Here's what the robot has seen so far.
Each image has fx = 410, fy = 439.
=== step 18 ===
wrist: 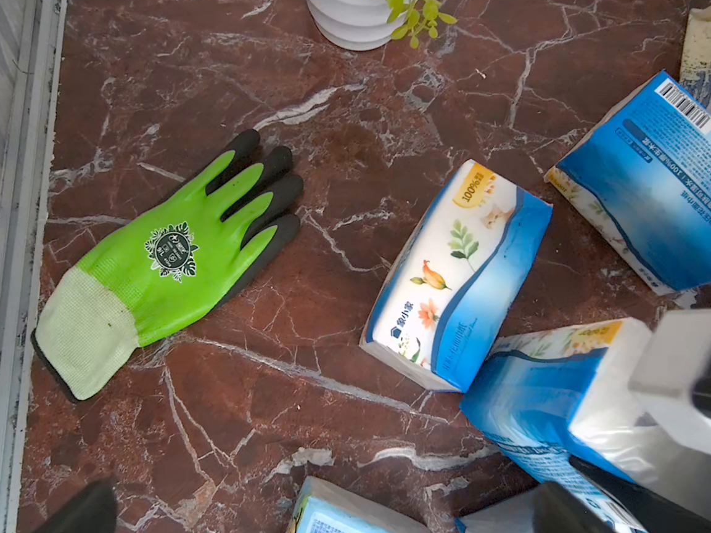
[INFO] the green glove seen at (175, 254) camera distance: 0.322 metres
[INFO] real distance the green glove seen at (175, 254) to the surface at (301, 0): 0.264 metres
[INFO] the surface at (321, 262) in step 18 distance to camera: 0.351 metres
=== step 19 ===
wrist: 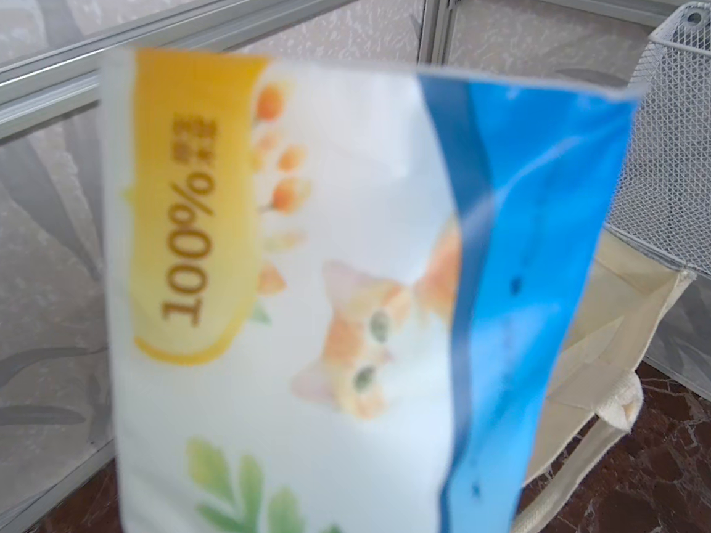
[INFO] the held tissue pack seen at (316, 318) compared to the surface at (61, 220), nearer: the held tissue pack seen at (316, 318)
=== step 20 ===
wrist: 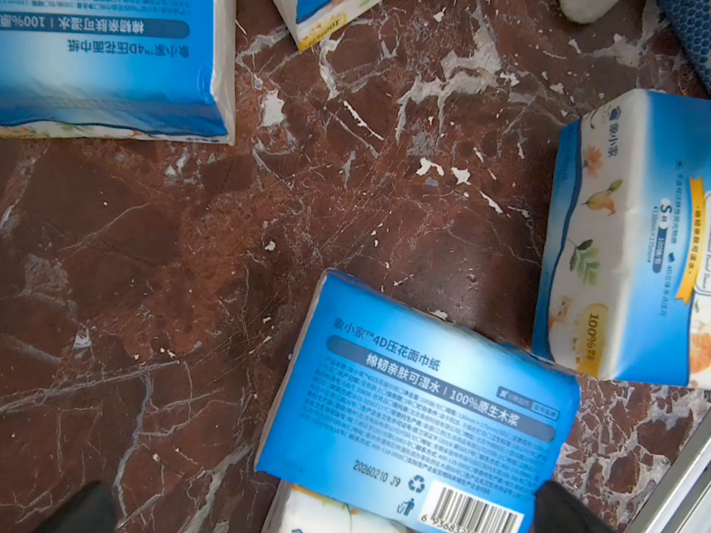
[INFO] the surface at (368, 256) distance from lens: 0.260 metres
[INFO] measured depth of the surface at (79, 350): 0.237 metres
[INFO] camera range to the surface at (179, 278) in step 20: 0.245 metres
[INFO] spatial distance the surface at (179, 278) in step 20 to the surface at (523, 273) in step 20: 0.215 metres
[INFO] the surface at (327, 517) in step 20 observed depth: 0.186 metres
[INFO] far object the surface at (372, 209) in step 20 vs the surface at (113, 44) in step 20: the surface at (372, 209) in step 20
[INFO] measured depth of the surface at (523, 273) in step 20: 0.274 metres
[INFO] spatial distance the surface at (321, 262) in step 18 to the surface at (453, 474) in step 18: 0.187 metres
